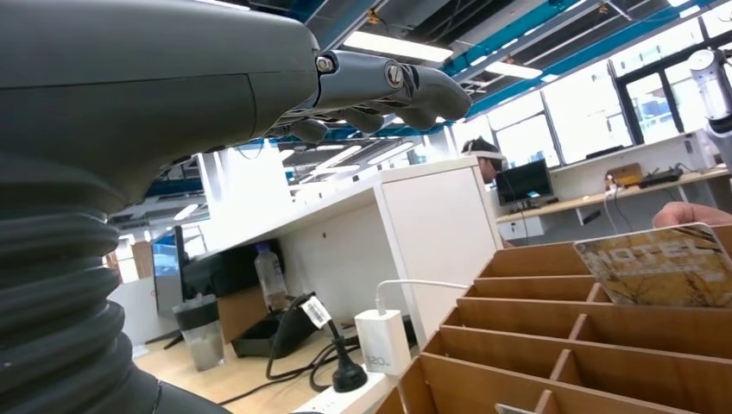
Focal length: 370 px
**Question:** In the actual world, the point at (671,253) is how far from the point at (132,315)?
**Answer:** The point at (671,253) and the point at (132,315) sit about 1.64 m from each other.

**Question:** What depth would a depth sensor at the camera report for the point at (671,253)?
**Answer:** Measured from the camera, the point at (671,253) is 0.16 m away.

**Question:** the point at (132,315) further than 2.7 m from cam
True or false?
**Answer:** False.

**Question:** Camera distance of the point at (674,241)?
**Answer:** Seen from the camera, the point at (674,241) lies at a depth of 0.15 m.

